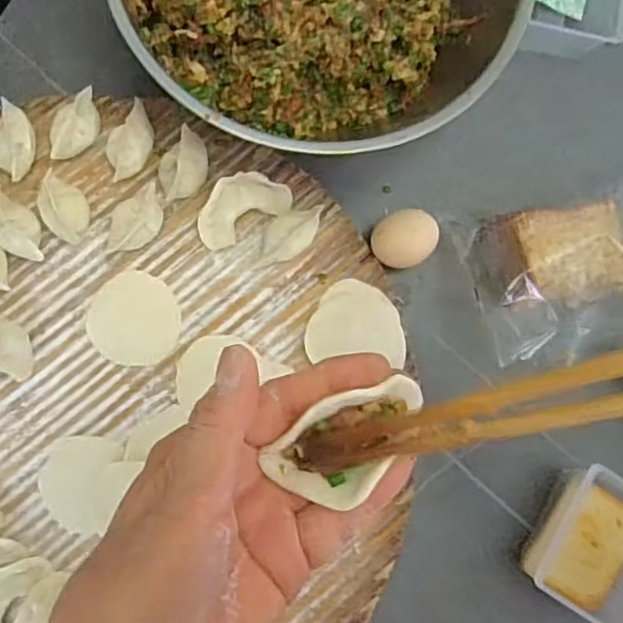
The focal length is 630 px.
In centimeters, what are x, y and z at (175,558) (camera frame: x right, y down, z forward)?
(-4.0, 7.1, 18.0)

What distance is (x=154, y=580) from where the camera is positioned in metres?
0.177

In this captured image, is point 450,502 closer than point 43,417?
No

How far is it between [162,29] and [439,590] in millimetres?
432

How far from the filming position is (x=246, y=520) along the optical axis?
0.229 meters

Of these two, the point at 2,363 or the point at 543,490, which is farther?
the point at 543,490

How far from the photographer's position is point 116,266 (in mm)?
418

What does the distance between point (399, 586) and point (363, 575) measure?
0.138ft

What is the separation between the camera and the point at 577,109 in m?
0.498

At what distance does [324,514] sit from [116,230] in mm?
254

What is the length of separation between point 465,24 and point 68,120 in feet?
0.930

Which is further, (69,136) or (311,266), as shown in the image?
(311,266)

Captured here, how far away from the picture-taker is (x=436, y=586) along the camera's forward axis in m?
0.464

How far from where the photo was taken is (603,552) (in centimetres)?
46.4

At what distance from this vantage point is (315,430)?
22.9cm

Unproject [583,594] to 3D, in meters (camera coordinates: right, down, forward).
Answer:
(0.178, 0.189, 0.462)

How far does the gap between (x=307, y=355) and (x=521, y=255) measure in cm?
16.0

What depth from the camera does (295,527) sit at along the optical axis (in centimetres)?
23.2

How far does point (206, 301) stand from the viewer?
0.430m

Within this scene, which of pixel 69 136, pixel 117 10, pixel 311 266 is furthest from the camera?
pixel 311 266

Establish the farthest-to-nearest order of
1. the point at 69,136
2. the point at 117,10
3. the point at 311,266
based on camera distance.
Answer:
the point at 311,266
the point at 69,136
the point at 117,10

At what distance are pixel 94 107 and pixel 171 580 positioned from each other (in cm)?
33.7

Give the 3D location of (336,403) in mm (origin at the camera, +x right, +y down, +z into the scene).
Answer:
(7, 32, 225)
